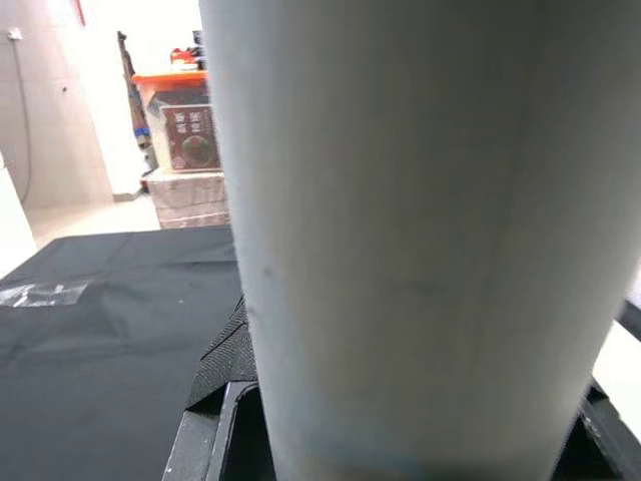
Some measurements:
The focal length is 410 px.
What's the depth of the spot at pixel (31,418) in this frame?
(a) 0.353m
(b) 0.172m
(a)
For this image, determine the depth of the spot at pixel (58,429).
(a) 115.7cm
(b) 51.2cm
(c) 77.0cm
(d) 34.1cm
(d)
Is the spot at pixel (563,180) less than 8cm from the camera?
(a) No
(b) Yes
(b)
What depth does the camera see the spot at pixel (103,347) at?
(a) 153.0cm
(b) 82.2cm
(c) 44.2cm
(c)
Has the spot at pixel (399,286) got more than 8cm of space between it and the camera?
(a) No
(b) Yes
(a)
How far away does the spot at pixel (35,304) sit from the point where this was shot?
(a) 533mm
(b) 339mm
(a)
